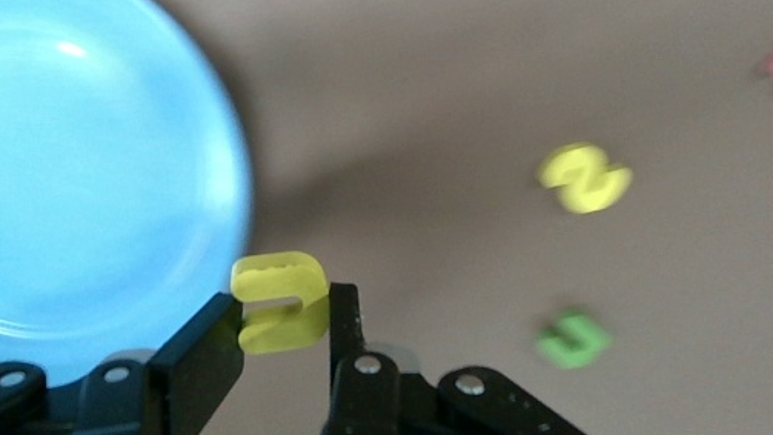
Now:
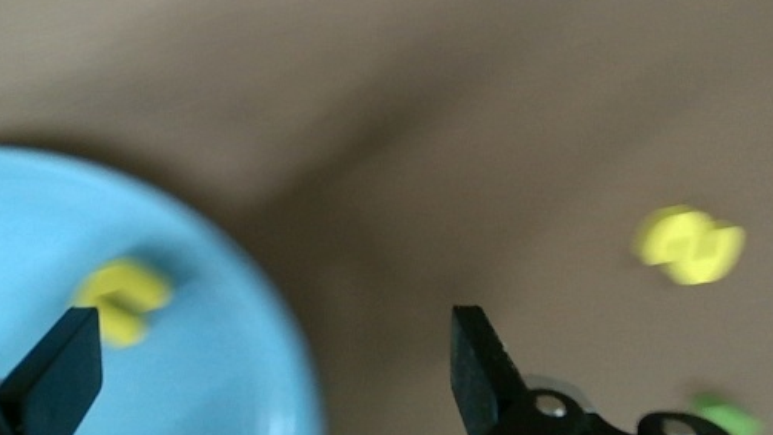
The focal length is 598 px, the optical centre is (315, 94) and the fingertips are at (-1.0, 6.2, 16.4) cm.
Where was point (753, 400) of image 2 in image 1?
[609, 317]
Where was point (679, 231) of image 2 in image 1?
[578, 161]
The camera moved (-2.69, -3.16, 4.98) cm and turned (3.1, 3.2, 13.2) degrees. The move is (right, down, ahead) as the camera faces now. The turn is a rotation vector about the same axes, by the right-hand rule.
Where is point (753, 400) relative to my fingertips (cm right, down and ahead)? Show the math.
Same point in image 1: (609, 317)
Lens distortion: small
Corrected for the turn = (609, 317) rotated by (-3.1, -3.2, -13.2) degrees = (620, 278)
Parallax in x = 620 - 753 = -133 px
Pixels from centre = 620 - 315 = 305 px
Depth = (focal length * move right - pixels from centre * move ahead) / parallax = (598 * (-2.69) - 305 * 4.98) / (-133) = (-1608.62 - 1518.9) / (-133) = -3127.52 / (-133) = 23.5 cm
Right of the camera ~ 17.4 cm
Down from the camera ~ 12.2 cm
From the fingertips = (right, down, depth) - fingertips = (17.4, 12.2, 23.5) - (-1.0, 6.2, 16.4) = (18.4, 6.0, 7.1) cm
Between the fingers? no
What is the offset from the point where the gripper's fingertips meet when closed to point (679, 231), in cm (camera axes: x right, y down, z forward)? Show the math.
Same point in image 1: (578, 161)
Lens distortion: small
Corrected for the turn = (578, 161) rotated by (-3.1, -3.2, -13.2) degrees = (552, 135)
Parallax in x = 552 - 679 = -127 px
Pixels from centre = 552 - 315 = 237 px
Depth = (focal length * move right - pixels from centre * move ahead) / parallax = (598 * (-2.69) - 237 * 4.98) / (-127) = (-1608.62 - 1180.26) / (-127) = -2788.88 / (-127) = 22.0 cm
Right of the camera ~ 13.6 cm
Down from the camera ~ 5.1 cm
From the fingertips = (right, down, depth) - fingertips = (13.6, 5.1, 22.0) - (-1.0, 6.2, 16.4) = (14.6, -1.1, 5.6) cm
Between the fingers? no
